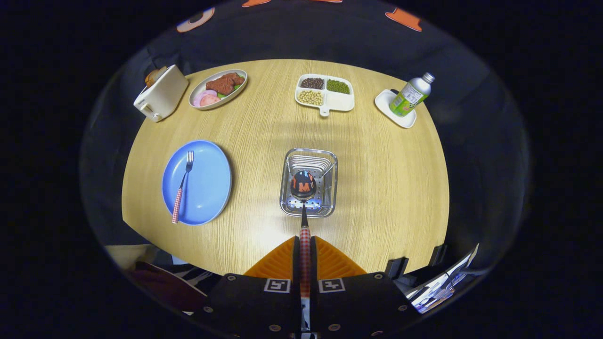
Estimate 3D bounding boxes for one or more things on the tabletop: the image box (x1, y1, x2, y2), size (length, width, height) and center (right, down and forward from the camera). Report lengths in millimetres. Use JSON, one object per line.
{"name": "white divided tray", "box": [294, 73, 355, 117], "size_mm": [165, 154, 19], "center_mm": [59, -221, 354]}

